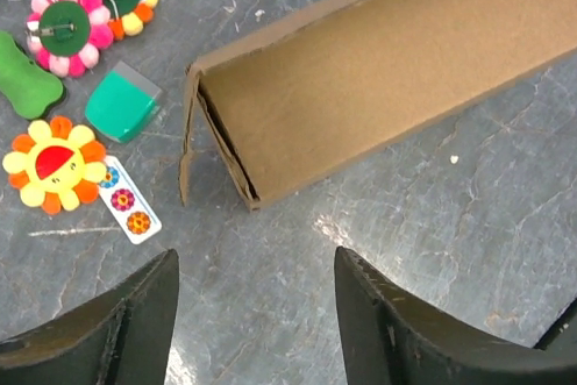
Would the flower toy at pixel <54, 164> survive a crop that discards everything to the left of the gripper?
=> no
To find the box at pixel <408, 47> in a copy of this photo flipped top-to-bottom, should you look on the left or right?
=> right
Which side of the gripper, left or right, faces away from the flower toy in the camera image?
=> right
